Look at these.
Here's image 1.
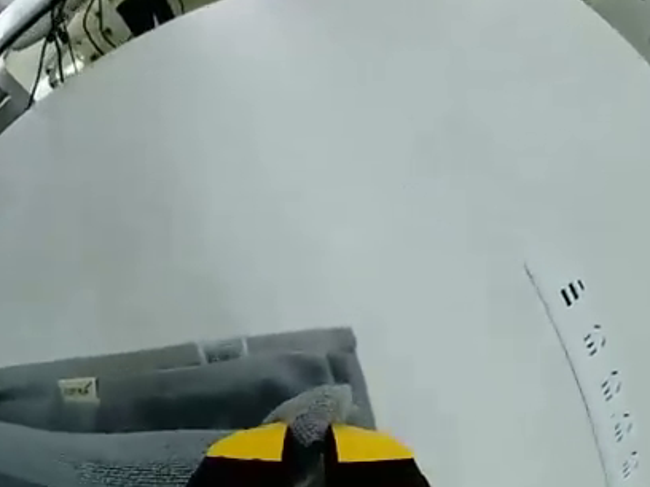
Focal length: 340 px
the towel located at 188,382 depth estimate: 16.5 cm
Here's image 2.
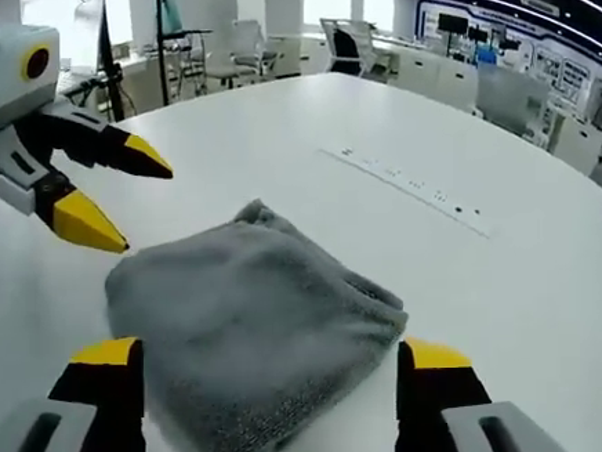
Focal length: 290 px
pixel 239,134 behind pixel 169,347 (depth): 35.5 cm
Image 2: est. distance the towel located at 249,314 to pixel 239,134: 40.3 cm
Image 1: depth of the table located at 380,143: 24.2 cm
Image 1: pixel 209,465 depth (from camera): 7.1 cm
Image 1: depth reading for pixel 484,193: 22.6 cm
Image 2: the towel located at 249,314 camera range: 17.6 cm
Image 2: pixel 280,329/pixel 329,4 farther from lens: Pixel 329,4
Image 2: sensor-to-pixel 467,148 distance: 53.0 cm
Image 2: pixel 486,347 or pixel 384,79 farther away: Pixel 384,79
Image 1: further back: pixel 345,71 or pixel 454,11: Pixel 454,11
